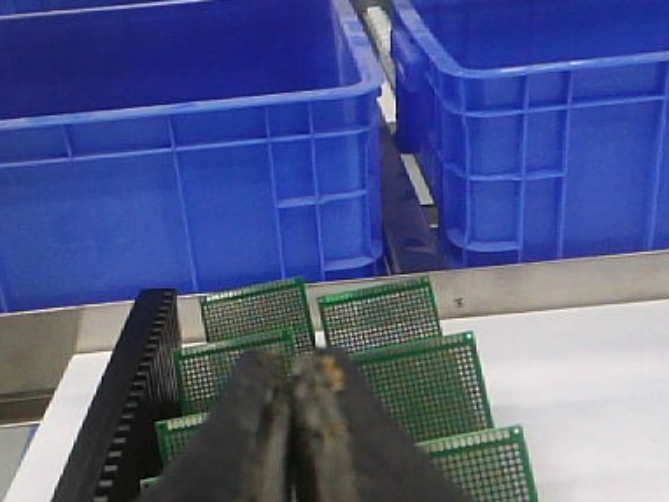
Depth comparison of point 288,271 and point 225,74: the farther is point 225,74.
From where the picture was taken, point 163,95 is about 82.6 cm away.
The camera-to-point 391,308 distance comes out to 44.1 cm.
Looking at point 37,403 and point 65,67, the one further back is point 65,67.
